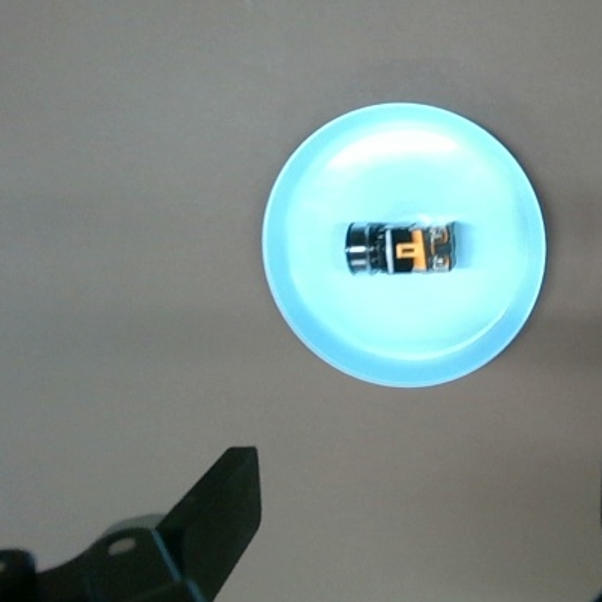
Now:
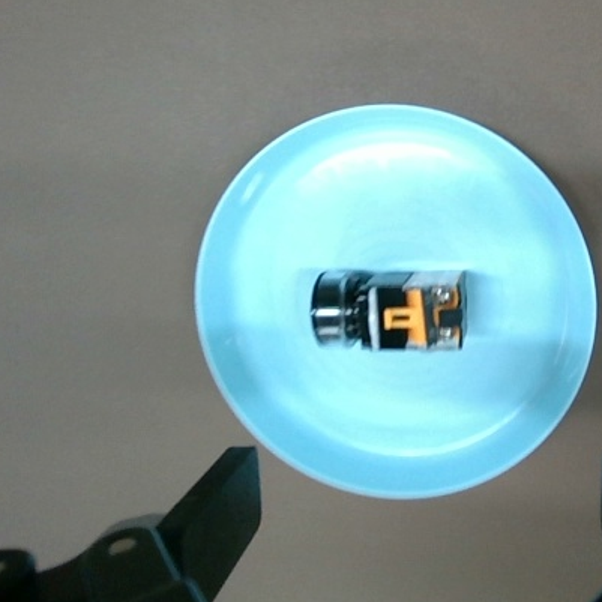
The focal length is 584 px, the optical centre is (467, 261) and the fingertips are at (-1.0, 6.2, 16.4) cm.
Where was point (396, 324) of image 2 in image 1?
[405, 255]
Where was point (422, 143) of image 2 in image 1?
[422, 130]
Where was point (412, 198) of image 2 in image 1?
[415, 171]
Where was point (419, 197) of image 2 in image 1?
[420, 170]
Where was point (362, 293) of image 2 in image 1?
[381, 233]
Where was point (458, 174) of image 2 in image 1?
[448, 153]
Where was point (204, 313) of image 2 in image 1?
[270, 253]
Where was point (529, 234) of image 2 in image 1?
[498, 195]
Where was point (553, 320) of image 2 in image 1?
[516, 257]
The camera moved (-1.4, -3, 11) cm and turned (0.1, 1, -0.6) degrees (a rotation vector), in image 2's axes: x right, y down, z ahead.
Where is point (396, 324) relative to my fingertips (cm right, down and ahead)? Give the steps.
Same point in image 1: (405, 255)
Lens distortion: small
With the camera's turn undone = (405, 255) rotated by (-0.1, -1, 0.6) degrees = (395, 255)
Shift in y = 255 - 324 = -69 px
Pixels from centre = 255 - 261 = -6 px
Depth = (focal length * move down - pixels from centre * move ahead) / shift = (584 * (-3) - (-6) * 11) / (-69) = (-1752 - (-66)) / (-69) = -1686 / (-69) = 24.4 cm
Right of the camera = (x - centre x) * depth / focal length = (396 - 467) * 24.4 / 584 = -3.0 cm
Down from the camera = (y - centre y) * depth / focal length = (324 - 261) * 24.4 / 584 = 2.6 cm
Offset = (right, down, depth) - fingertips = (-3.0, 2.6, 24.4) - (-1.0, 6.2, 16.4) = (-2.0, -3.6, 8.0) cm
Between the fingers? no
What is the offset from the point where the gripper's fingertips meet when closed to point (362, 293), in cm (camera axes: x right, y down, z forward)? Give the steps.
Same point in image 1: (381, 233)
Lens distortion: small
With the camera's turn undone = (381, 233) rotated by (-0.1, -1, 0.6) degrees = (371, 233)
Shift in y = 233 - 293 = -60 px
Pixels from centre = 233 - 261 = -28 px
Depth = (focal length * move down - pixels from centre * move ahead) / shift = (584 * (-3) - (-28) * 11) / (-60) = (-1752 - (-308)) / (-60) = -1444 / (-60) = 24.1 cm
Right of the camera = (x - centre x) * depth / focal length = (362 - 467) * 24.1 / 584 = -4.3 cm
Down from the camera = (y - centre y) * depth / focal length = (293 - 261) * 24.1 / 584 = 1.3 cm
Offset = (right, down, depth) - fingertips = (-4.3, 1.3, 24.1) - (-1.0, 6.2, 16.4) = (-3.3, -4.9, 7.7) cm
Between the fingers? no
